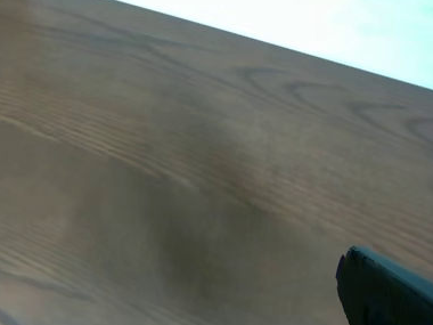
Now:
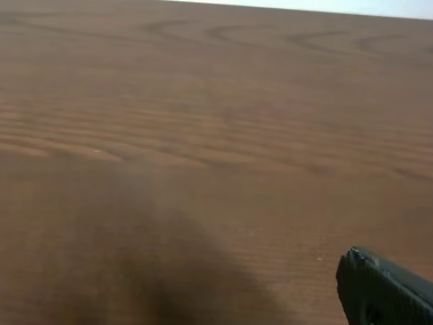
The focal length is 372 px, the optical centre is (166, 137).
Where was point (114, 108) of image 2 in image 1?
[202, 148]
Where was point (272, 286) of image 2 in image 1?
[261, 294]
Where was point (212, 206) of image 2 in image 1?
[244, 237]
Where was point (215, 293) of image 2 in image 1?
[230, 288]
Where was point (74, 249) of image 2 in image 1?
[164, 242]
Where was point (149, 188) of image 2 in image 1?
[211, 215]
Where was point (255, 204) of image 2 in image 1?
[270, 243]
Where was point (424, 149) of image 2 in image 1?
[403, 234]
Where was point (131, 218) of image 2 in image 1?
[197, 232]
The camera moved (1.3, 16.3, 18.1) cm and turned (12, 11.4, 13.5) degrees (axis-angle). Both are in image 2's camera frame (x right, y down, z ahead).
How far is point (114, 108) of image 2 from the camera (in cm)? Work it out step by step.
In image 1: (202, 148)
Lens distortion: small
With the camera's turn undone = (202, 148) rotated by (-12, -11.4, -13.5) degrees = (139, 227)
Disparity in y = 227 - 108 = 119 px
Pixels from centre = 227 - 137 = 90 px
Depth = (focal length * move down - pixels from centre * move ahead) / disparity = (372 * 16.3 - 90 * 18.1) / 119 = (6063.6 - 1629) / 119 = 4434.6 / 119 = 37.3 cm
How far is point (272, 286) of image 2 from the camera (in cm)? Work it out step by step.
In image 1: (261, 294)
Lens distortion: small
With the camera's turn undone = (261, 294) rotated by (-12, -11.4, -13.5) degrees = (237, 365)
Disparity in y = 365 - 286 = 79 px
Pixels from centre = 365 - 137 = 228 px
Depth = (focal length * move down - pixels from centre * move ahead) / disparity = (372 * 16.3 - 228 * 18.1) / 79 = (6063.6 - 4126.8) / 79 = 1936.8 / 79 = 24.5 cm
